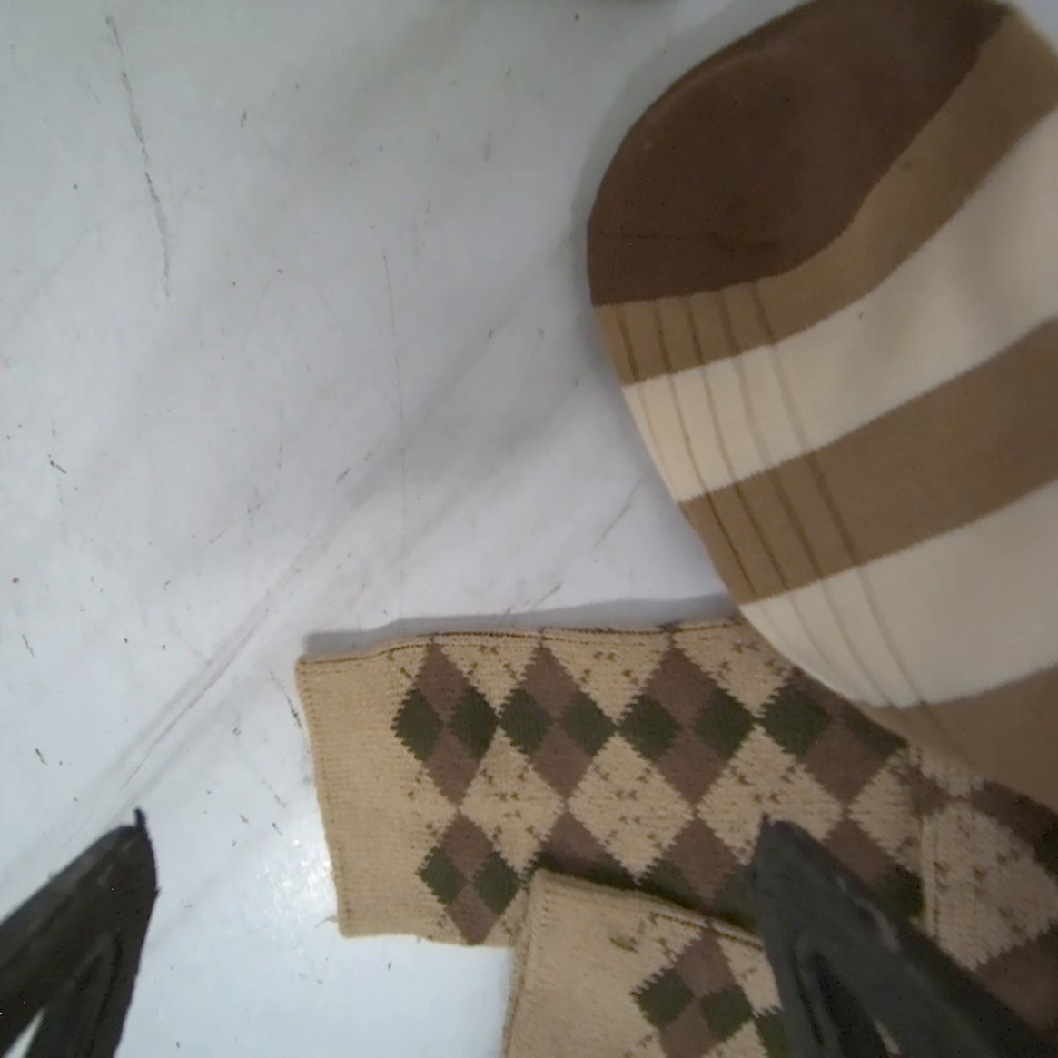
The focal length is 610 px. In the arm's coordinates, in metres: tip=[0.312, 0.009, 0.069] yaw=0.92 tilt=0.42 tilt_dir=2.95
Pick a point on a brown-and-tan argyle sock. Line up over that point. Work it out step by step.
Brown-and-tan argyle sock: pixel (598, 756)
Spot straight below the gripper: (496, 716)
Error right in the image ≈ 0.024 m
Error up in the image ≈ -0.007 m
Image right, in the arm's axes = (cos(yaw), sin(yaw)) = (cos(0.92), sin(0.92)) = (0.606, 0.796)
Image up, in the arm's axes = (-sin(yaw), cos(yaw)) = (-0.796, 0.606)
Move = error right × image right + error up × image up = 0.024 × (0.606, 0.796) + (-0.007) × (-0.796, 0.606) = (0.020, 0.015) m
Goal = tip + move = (0.312, 0.009) + (0.020, 0.015) = (0.332, 0.024) m
Length of the move = √(0.020² + 0.015²) = 0.025 m
Lined up before moving (within 0.02 m)? 0.025 ≥ 0.02, so no
